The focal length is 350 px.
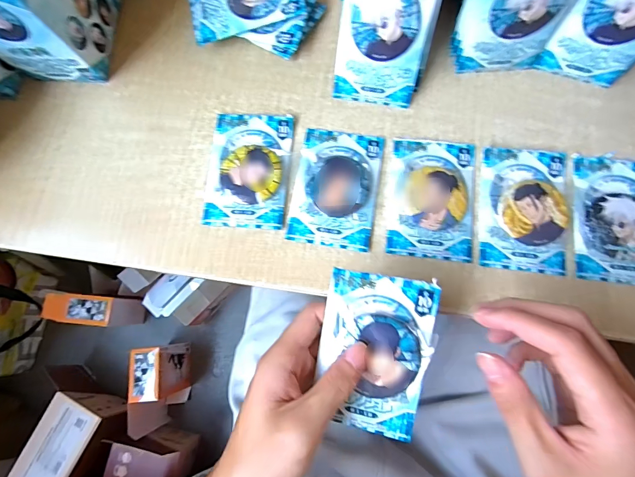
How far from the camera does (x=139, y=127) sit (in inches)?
12.67

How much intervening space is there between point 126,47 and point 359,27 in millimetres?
228

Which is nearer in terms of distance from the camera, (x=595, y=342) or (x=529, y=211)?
(x=595, y=342)

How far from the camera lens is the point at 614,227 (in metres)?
0.278

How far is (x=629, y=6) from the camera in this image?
0.258 m

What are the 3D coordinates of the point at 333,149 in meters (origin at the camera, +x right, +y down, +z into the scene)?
(0.014, -0.078, 0.308)

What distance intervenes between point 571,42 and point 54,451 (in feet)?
3.925

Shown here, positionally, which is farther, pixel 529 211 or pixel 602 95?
pixel 602 95

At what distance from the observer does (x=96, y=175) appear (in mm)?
308

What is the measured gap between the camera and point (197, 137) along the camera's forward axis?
12.61 inches

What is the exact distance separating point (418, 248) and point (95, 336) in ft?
3.644

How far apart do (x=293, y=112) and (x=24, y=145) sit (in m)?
0.253

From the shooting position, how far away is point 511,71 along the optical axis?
321 millimetres

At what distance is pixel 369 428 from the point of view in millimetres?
232

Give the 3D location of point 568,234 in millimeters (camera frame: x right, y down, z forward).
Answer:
(206, -3, 286)

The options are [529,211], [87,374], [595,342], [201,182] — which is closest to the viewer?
[595,342]

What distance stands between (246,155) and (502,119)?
229mm

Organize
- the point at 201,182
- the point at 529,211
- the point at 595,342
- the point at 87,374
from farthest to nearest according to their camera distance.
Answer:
the point at 87,374, the point at 201,182, the point at 529,211, the point at 595,342

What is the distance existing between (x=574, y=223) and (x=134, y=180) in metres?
0.375

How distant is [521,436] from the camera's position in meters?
0.183

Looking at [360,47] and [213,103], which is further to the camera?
[213,103]

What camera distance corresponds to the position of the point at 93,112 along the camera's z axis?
0.327 m

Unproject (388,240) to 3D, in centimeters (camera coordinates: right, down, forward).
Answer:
(5.8, 0.2, 28.8)
